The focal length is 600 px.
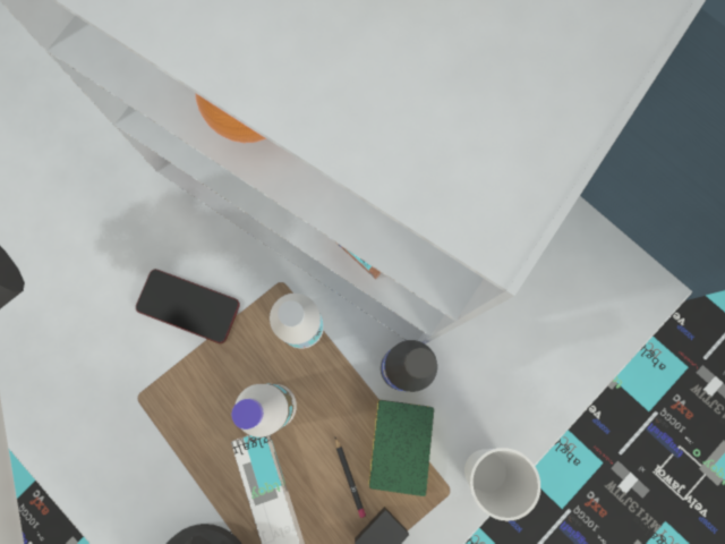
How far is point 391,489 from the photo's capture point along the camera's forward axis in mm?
786

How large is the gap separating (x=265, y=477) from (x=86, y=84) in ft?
1.70

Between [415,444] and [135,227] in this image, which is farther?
[135,227]

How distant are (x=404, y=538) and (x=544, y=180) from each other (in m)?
0.57

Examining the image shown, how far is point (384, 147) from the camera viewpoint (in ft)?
1.20

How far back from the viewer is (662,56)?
14.89 inches

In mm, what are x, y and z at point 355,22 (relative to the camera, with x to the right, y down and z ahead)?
(-5, -157, 380)

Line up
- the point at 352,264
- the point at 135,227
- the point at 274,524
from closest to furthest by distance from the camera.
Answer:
the point at 352,264 → the point at 274,524 → the point at 135,227

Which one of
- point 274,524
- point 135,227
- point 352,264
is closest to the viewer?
point 352,264

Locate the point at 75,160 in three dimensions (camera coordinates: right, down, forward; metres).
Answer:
(-0.436, -0.170, 0.887)

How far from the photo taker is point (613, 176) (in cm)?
79.4

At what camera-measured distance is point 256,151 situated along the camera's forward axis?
1.766ft

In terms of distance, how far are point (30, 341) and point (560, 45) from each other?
79.1cm

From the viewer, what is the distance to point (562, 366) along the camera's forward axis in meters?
0.85

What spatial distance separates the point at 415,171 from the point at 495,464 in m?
0.57

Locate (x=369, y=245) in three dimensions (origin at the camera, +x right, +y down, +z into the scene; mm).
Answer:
(6, -23, 524)

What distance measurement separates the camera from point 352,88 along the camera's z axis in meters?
0.37

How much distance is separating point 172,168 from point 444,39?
0.60 metres

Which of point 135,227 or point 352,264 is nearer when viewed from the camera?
point 352,264

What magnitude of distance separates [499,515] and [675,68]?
1.676 feet

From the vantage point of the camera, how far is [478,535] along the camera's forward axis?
1.44 meters

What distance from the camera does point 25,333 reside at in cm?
83.8
